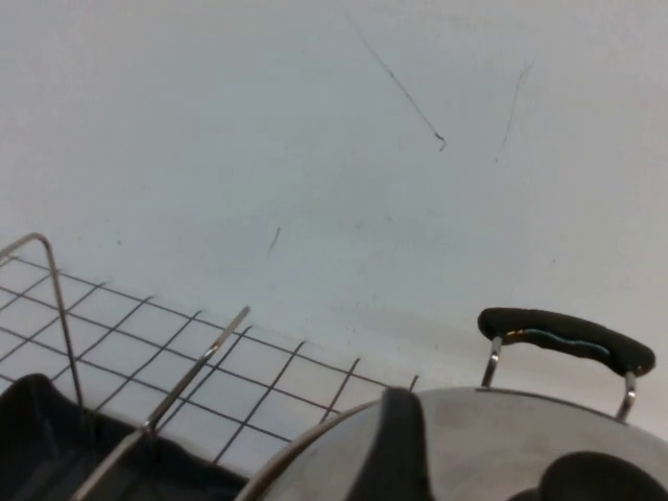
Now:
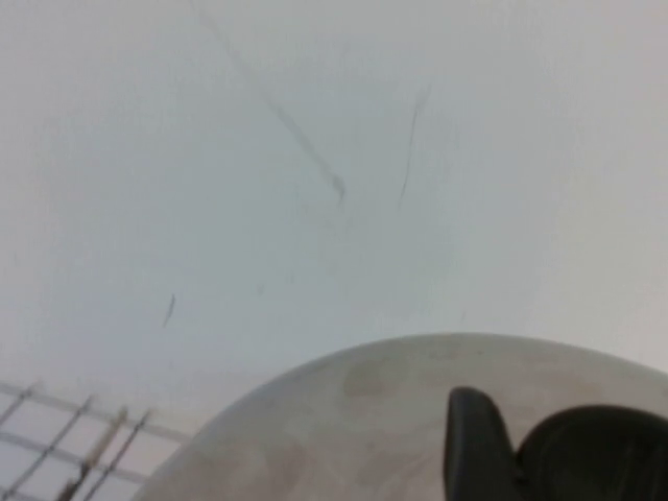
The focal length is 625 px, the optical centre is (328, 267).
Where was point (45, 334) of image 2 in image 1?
[168, 248]
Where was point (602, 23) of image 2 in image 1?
out of view
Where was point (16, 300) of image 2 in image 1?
[145, 216]
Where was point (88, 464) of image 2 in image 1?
[202, 361]
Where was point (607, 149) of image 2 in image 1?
out of view
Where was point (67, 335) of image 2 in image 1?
[186, 251]
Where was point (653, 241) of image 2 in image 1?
out of view
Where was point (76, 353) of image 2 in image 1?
[193, 267]
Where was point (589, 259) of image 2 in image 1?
out of view
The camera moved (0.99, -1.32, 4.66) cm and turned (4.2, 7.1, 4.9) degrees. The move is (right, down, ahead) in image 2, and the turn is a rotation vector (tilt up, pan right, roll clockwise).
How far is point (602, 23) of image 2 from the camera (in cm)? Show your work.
In image 1: out of view, so can't triangulate
Depth ≈ 30.8 cm
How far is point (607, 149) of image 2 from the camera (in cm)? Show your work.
In image 1: out of view, so can't triangulate
Depth ≈ 33.6 cm
